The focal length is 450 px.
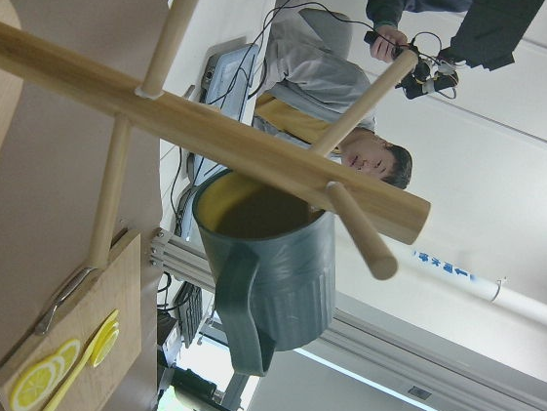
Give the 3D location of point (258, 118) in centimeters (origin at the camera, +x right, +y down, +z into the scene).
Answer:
(-5.7, -34.2, 179.7)

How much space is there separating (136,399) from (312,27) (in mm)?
1429

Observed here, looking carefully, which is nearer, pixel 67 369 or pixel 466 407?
pixel 67 369

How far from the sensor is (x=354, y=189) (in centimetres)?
22.3

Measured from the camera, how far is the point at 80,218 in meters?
0.490

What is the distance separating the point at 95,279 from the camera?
552mm

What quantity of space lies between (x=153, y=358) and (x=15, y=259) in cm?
67.0

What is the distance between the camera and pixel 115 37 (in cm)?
42.5

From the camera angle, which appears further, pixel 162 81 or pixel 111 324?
pixel 111 324

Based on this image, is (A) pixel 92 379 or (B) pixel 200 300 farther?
(B) pixel 200 300

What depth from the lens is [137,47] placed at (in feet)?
1.530

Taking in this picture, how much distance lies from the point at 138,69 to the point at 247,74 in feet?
1.995

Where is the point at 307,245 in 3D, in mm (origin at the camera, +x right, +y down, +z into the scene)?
(17, 20, 227)

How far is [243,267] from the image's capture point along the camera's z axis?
213 millimetres

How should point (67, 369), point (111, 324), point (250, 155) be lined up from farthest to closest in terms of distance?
point (111, 324), point (67, 369), point (250, 155)

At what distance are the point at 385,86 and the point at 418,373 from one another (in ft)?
1.749

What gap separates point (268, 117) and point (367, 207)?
1576 mm

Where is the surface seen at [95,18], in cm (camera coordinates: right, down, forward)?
(-15.0, -15.8, 38.7)

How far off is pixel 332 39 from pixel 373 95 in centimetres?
164.3

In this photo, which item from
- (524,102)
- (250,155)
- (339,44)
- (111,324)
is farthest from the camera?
(524,102)

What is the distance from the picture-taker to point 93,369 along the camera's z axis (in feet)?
2.144

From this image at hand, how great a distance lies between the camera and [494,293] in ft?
8.492

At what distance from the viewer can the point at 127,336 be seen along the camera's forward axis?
0.736 meters
